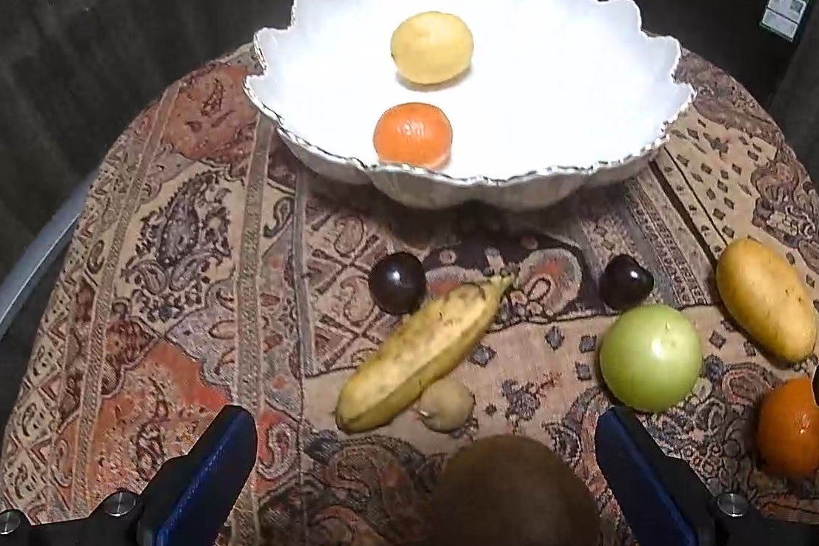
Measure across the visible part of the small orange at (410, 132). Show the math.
True span ≈ 4.4 cm
Endpoints: (375, 127), (451, 139)
Apparent span = √((451 - 375)² + (139 - 127)²) = 77 px
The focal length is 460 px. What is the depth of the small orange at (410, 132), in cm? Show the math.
Distance = focal length × true span / apparent span = 460 × 4.4 / 77 = 26.3 cm
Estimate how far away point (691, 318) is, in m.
0.22
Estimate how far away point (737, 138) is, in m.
0.29
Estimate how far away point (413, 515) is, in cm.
17.5
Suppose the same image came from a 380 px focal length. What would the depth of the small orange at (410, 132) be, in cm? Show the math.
Distance = focal length × true span / apparent span = 380 × 4.4 / 77 = 21.7 cm
